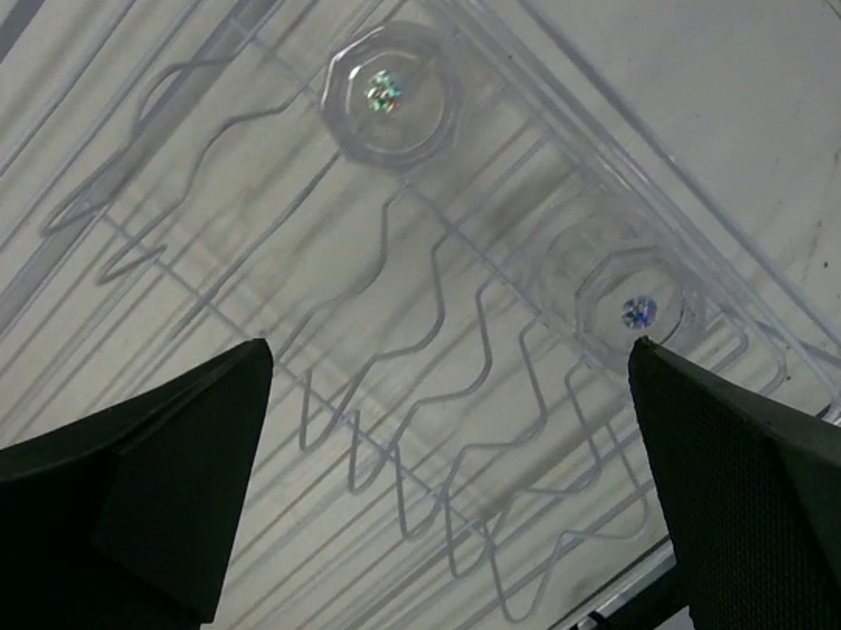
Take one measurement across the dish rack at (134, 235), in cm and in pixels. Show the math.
True span ≈ 39.9 cm
Opposite edges: (87, 48), (586, 595)
Apparent span = √((586 - 87)² + (595 - 48)²) = 740 px
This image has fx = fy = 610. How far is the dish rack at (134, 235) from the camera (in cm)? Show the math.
Depth = focal length · true span / apparent span = 610 · 39.9 / 740 = 32.9 cm
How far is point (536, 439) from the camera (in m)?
0.335
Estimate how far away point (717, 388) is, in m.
0.110
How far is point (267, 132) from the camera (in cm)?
29.6
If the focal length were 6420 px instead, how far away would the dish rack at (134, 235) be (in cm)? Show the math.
Depth = focal length · true span / apparent span = 6420 · 39.9 / 740 = 346.2 cm
